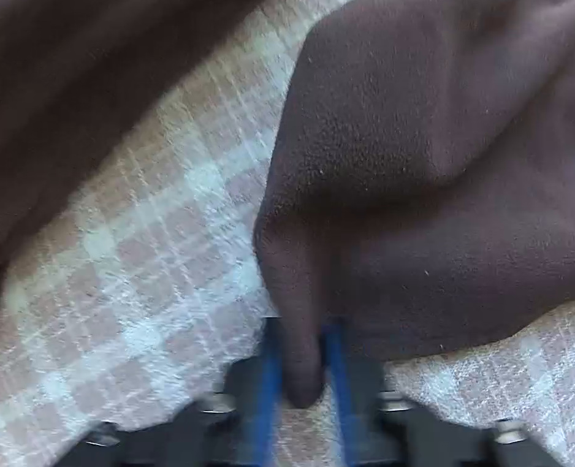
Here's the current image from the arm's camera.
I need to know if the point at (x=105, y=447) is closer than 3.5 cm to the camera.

no

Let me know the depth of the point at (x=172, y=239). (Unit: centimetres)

13.7 cm from the camera.

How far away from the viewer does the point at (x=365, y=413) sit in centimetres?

The depth is 8.0 cm.

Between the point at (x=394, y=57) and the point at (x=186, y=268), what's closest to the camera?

the point at (x=394, y=57)

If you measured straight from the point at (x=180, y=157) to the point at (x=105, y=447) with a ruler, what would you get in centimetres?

Best guess: 10.6 cm.

